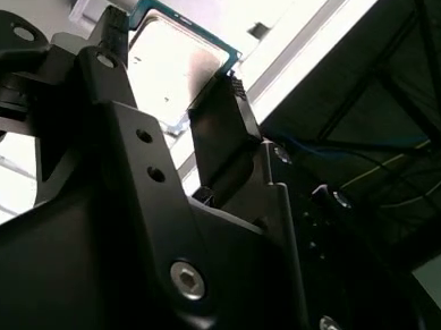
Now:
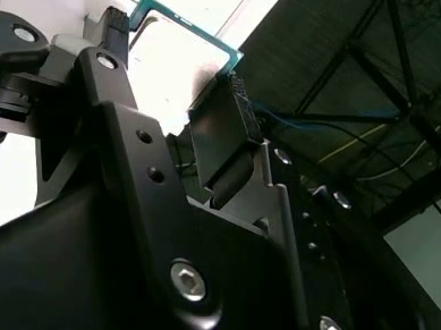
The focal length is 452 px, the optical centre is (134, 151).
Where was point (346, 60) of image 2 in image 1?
[372, 84]
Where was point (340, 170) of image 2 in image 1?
[363, 197]
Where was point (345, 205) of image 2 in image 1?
on the gripper
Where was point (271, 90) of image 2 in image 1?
[291, 113]
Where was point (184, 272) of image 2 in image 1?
on the gripper
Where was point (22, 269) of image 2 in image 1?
on the gripper
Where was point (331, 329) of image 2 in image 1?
on the gripper
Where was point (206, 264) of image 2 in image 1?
on the gripper
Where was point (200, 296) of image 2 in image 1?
on the gripper
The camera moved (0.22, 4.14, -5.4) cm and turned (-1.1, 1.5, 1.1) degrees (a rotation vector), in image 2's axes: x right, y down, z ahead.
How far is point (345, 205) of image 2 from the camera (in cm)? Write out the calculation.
Match in image 1: it moves with the camera, so can't triangulate
Depth by eye ~ 12.5 cm
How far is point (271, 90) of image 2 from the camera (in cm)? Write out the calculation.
Match in image 1: (291, 113)
Lens distortion: small
Without the rotation = (291, 113) rotated by (1.1, -1.5, -1.1) degrees = (277, 102)
Shift in y = 102 - 90 = 12 px
Pixels from centre = 102 - 151 = -49 px
Depth = (focal length * move down - pixels from centre * move ahead) / shift = (452 * 4.14 - (-49) * (-5.4)) / 12 = (1871.28 - 264.6) / 12 = 1606.68 / 12 = 133.9 cm
